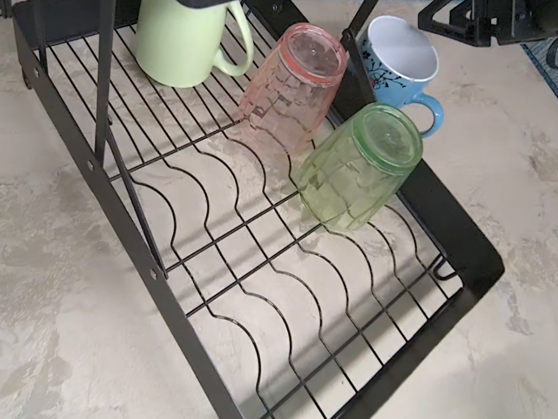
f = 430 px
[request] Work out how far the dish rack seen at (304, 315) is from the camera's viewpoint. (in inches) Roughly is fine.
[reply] 15 inches
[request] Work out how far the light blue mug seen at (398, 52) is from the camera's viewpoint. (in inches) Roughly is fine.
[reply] 18 inches
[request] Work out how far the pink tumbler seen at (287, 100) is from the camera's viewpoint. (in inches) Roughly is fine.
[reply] 15 inches
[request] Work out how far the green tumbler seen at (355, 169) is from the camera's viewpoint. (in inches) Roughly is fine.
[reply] 14 inches
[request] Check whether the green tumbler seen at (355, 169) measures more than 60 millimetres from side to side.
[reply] yes
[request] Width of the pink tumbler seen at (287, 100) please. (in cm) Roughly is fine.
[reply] 7 centimetres
